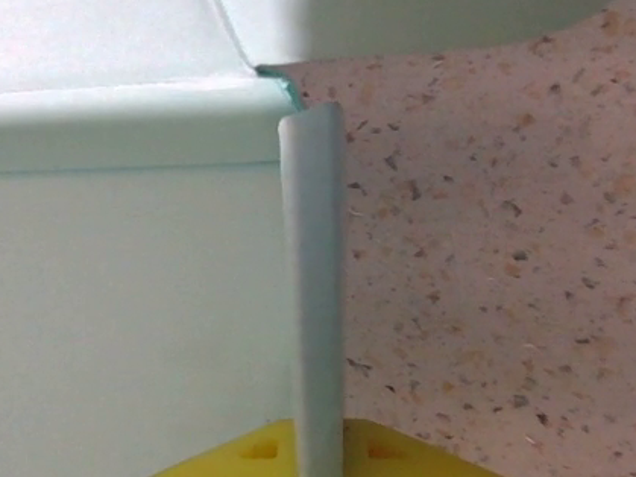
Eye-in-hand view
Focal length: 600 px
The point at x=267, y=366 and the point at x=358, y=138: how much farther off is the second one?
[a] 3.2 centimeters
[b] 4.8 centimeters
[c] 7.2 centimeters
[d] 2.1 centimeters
a
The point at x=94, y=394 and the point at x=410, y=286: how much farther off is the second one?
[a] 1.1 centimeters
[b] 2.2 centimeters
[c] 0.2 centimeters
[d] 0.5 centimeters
b
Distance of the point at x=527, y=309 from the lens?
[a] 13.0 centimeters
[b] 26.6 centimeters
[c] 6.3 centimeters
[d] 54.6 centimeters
a
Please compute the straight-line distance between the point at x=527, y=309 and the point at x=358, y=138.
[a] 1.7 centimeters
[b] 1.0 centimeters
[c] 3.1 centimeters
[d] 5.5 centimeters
d
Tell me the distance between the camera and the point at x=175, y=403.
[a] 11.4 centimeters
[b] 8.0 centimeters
a
